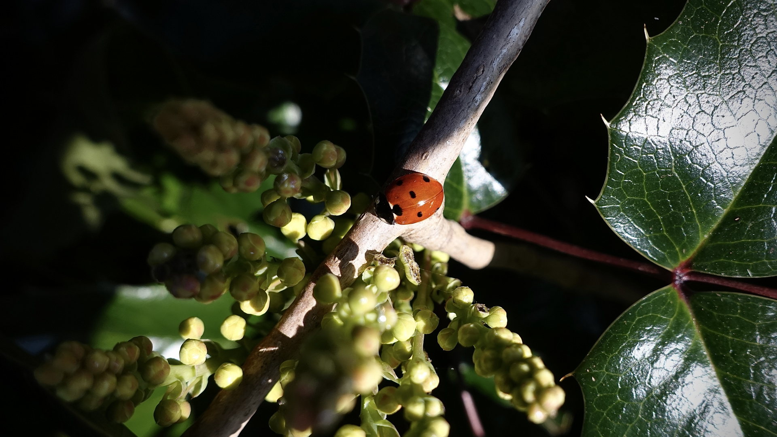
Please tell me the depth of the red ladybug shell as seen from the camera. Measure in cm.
Approximately 6.0 centimeters
